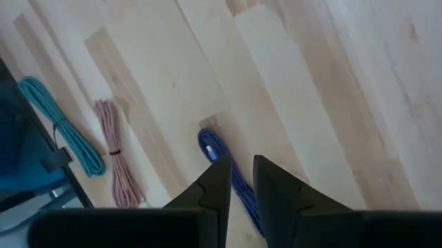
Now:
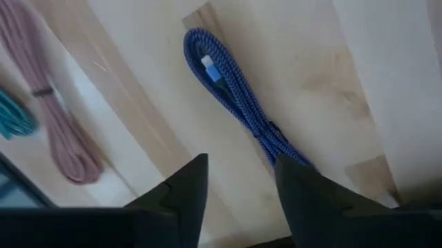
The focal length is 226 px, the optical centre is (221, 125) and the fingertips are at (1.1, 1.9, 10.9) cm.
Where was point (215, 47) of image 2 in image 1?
[215, 142]
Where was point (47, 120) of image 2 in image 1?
[114, 168]
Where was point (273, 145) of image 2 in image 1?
[249, 201]
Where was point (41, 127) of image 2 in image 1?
[108, 172]
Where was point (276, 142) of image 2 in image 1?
[251, 200]
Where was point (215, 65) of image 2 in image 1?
[213, 151]
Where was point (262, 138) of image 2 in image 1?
[241, 196]
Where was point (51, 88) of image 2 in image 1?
[120, 150]
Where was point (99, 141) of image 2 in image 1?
[142, 183]
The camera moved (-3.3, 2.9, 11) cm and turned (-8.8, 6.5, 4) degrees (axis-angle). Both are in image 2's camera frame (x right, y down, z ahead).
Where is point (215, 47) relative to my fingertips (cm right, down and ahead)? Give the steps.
Same point in image 1: (215, 142)
Lens distortion: small
With the camera's turn undone = (215, 142) rotated by (8.8, -6.5, -4) degrees = (189, 108)
Parallax in y = 108 − 47 = 61 px
Pixels from centre = 108 − 125 = -17 px
Depth = (focal length × move down − pixels from centre × move ahead) / parallax = (226 × 2.9 − (-17) × 11) / 61 = (655.4 − (-187)) / 61 = 842.4 / 61 = 13.8 cm
Right of the camera = (x − centre x) × depth / focal length = (215 − 221) × 13.8 / 226 = -0.4 cm
Down from the camera = (y − centre y) × depth / focal length = (47 − 125) × 13.8 / 226 = -4.8 cm
From the fingertips = (right, down, depth) − fingertips = (-0.4, -4.8, 13.8) − (1.1, 1.9, 10.9) = (-1.5, -6.7, 2.9) cm
Would the fingertips close on that exact spot? no
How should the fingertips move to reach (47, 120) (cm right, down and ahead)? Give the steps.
Same point in image 1: (114, 168)
Lens distortion: small
With the camera's turn undone = (114, 168) rotated by (8.8, -6.5, -4) degrees = (86, 143)
Parallax in x = 86 − 47 = 39 px
Pixels from centre = 86 − 221 = -135 px
Depth = (focal length × move right − pixels from centre × move ahead) / parallax = (226 × (-3.3) − (-135) × 11) / 39 = (-745.8 − (-1485)) / 39 = 739.2 / 39 = 19.0 cm
Right of the camera = (x − centre x) × depth / focal length = (47 − 221) × 19.0 / 226 = -14.6 cm
Down from the camera = (y − centre y) × depth / focal length = (120 − 125) × 19.0 / 226 = -0.4 cm
From the fingertips = (right, down, depth) − fingertips = (-14.6, -0.4, 19.0) − (1.1, 1.9, 10.9) = (-15.7, -2.3, 8.1) cm
Would the fingertips close on that exact spot? no
